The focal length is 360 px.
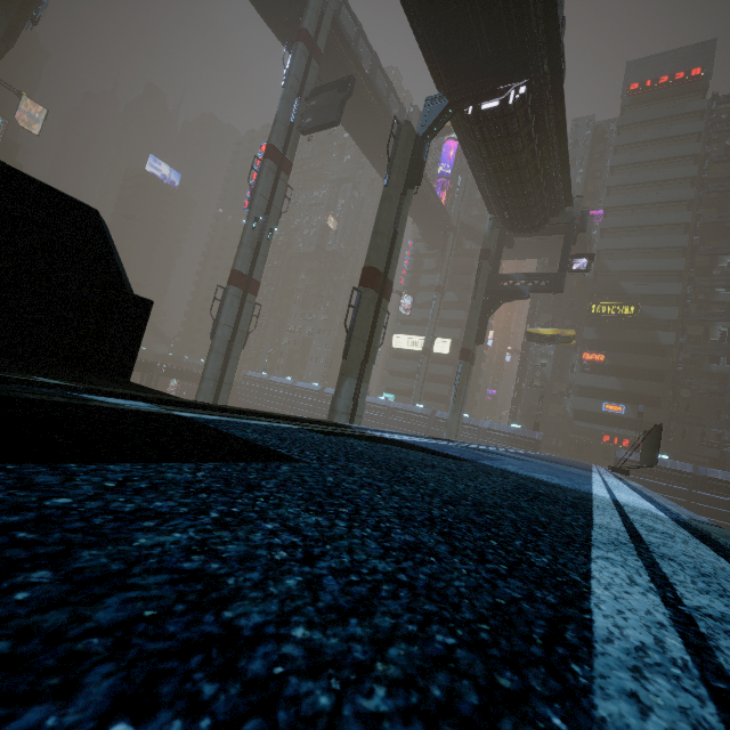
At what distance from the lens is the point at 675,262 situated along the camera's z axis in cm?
4288

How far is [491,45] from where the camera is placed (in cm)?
1608

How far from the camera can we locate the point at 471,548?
1244 mm

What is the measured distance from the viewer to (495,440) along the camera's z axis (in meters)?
41.0

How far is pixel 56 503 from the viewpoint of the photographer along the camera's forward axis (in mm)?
859

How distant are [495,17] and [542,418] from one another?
43.1 m

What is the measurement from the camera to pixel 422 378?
49.5 m

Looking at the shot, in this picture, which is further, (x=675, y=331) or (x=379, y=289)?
(x=675, y=331)

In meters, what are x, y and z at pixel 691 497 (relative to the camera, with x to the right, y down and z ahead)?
(27.57, 11.21, 30.80)

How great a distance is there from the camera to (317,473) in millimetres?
1860

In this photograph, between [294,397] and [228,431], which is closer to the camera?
[228,431]

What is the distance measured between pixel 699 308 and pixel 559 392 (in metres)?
18.4

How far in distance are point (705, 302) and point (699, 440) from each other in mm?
16405

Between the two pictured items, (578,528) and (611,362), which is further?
(611,362)

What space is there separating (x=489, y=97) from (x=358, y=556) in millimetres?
22093

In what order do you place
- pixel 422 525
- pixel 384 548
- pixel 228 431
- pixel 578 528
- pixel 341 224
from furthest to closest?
1. pixel 341 224
2. pixel 228 431
3. pixel 578 528
4. pixel 422 525
5. pixel 384 548

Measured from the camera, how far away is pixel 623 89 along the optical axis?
1977 inches

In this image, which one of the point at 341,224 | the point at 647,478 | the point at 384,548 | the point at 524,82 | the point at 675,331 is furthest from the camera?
the point at 341,224

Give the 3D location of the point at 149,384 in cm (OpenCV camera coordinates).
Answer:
(-3163, 294, 5369)

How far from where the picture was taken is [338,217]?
250 feet

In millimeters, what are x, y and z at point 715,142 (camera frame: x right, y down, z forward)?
(44143, -28065, 45938)

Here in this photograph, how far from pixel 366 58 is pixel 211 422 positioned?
45.2 metres

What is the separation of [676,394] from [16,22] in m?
76.3
